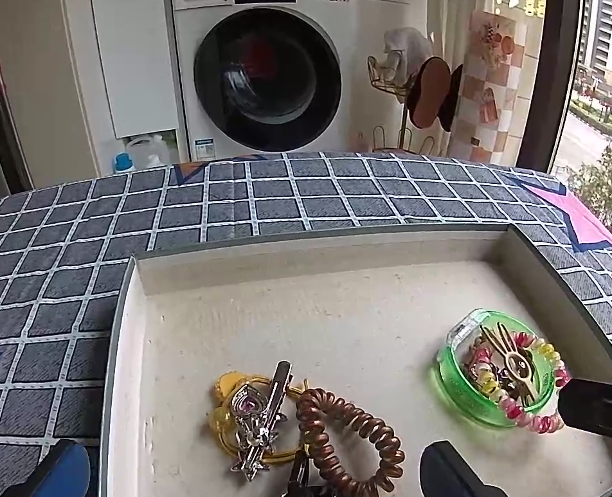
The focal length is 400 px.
Input: Give a pixel on a silver clip, and its distance along the optical axis in m. Answer "absent" if you can't see it.
Output: <262, 430>, 0.16m
Input: camera to the shallow white tray at <314, 301> distance pls
Answer in m. A rough figure will do. Digits only. Answer "absent" if you can't see it.
Output: 0.25
Input: Depth estimate for the blue-grey checked cloth at <44, 276>, please. Answer in m. A rough figure will do. Digits only. Answer "absent" if you can't see it.
Output: 0.27
Input: Say whether the spot at <344, 134> sits closer to the lens than the washing machine at <269, 76> does. Return a boolean. Answer "absent" if you can't see it.
Output: false
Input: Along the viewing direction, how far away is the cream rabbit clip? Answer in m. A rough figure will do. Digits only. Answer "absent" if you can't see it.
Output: absent
Input: the spot at <585, 390> or the spot at <304, 142> nearer to camera
Output: spot at <585, 390>
